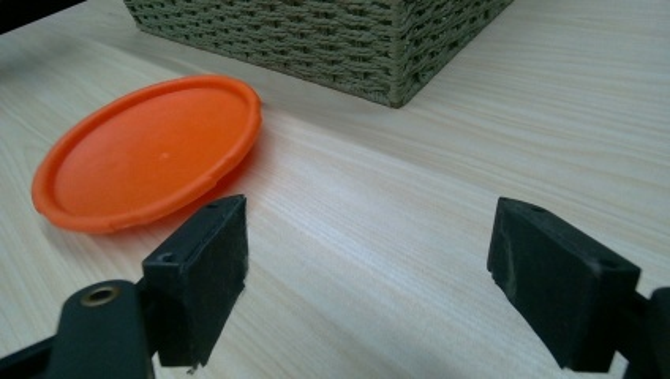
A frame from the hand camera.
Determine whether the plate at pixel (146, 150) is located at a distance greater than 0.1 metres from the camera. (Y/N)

Y

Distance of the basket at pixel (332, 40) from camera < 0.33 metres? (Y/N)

Y

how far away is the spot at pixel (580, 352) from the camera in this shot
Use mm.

68 millimetres

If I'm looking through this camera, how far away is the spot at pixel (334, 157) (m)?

0.218 metres

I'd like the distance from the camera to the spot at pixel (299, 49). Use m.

0.266 metres

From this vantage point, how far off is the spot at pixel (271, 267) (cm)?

17.2 centimetres

